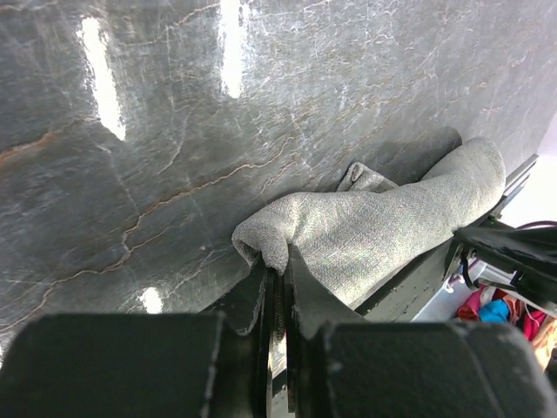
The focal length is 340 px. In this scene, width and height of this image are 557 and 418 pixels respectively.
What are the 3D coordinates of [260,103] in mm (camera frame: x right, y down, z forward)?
(-8, -36, 116)

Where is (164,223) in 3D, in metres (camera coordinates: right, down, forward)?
(-0.038, 0.004, 0.110)

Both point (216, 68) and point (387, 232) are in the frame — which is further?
point (387, 232)

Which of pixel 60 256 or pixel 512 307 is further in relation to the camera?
pixel 512 307

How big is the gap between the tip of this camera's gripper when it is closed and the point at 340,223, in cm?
3.4

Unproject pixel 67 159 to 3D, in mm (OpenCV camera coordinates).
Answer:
(-52, -12, 81)

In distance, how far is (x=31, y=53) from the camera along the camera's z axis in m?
0.068

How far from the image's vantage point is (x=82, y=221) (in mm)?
91

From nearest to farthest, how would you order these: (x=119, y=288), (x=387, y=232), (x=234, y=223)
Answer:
(x=119, y=288) < (x=234, y=223) < (x=387, y=232)

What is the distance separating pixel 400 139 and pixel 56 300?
0.186m

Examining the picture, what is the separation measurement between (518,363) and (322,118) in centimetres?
12.4

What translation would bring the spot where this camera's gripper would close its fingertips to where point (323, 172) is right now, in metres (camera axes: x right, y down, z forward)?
(0.020, -0.036, 0.011)

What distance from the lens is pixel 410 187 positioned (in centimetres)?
19.8

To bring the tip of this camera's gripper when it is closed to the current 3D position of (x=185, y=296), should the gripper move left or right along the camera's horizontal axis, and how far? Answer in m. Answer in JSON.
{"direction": "left", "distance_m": 0.036}

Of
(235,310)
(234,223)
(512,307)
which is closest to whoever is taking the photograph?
(235,310)

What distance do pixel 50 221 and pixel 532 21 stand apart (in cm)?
36.8

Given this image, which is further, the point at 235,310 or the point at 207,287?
the point at 207,287

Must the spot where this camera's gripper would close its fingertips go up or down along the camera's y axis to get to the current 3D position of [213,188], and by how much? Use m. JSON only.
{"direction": "up", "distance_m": 0.026}

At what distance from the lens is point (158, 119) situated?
93 mm

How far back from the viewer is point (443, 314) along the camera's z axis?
659 mm

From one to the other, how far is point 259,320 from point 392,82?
143 mm

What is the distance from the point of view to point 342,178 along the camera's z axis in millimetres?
175

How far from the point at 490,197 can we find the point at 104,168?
0.829 feet

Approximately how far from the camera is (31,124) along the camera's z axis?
0.073 m

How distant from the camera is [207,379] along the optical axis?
3.4 centimetres

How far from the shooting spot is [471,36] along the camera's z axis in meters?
0.210

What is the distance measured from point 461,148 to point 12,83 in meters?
0.274
